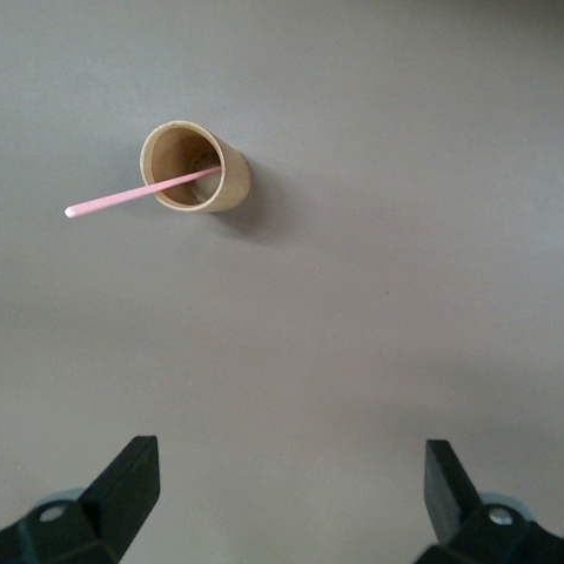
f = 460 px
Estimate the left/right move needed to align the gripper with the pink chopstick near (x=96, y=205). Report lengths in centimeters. Left by 17.4 centimeters.
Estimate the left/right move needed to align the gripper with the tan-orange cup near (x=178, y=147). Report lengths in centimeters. Left by 14.1 centimeters.
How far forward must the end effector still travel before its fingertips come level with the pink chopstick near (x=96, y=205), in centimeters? 21.9 centimeters.
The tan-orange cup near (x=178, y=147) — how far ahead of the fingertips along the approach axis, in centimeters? 33.2 centimeters.
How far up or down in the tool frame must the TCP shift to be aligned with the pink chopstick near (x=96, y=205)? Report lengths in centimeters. Up by 9.9 centimeters.
